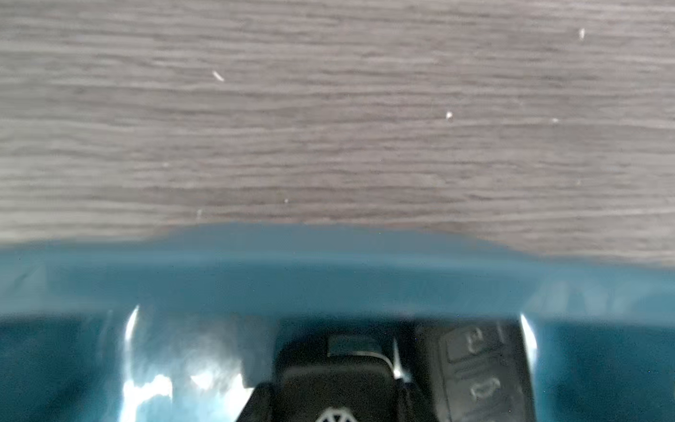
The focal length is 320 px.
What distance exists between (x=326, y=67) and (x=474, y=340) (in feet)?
0.26

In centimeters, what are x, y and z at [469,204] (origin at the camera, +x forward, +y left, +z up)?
(10.0, -4.0, 0.2)

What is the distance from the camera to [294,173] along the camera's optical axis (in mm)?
92

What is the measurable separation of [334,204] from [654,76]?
0.10 meters

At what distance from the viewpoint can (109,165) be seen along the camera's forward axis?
8.5 cm

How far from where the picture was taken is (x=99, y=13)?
0.08m

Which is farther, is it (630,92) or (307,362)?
(630,92)

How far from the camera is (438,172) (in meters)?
0.10

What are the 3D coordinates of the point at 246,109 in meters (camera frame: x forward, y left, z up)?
(0.088, 0.025, 0.026)

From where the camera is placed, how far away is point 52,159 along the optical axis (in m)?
0.08

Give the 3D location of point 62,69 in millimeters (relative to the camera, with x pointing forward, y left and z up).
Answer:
(81, 70, 33)

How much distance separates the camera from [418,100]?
0.305 feet

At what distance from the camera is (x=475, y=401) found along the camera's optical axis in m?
0.09

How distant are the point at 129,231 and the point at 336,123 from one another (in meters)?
0.07

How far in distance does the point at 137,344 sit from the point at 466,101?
114mm

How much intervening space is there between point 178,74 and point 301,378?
3.08 inches

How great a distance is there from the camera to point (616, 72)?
9.9cm

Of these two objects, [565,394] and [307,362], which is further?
[565,394]

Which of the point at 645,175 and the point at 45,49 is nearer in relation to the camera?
the point at 45,49

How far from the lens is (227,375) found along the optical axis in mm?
93

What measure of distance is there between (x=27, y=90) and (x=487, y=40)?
122 millimetres
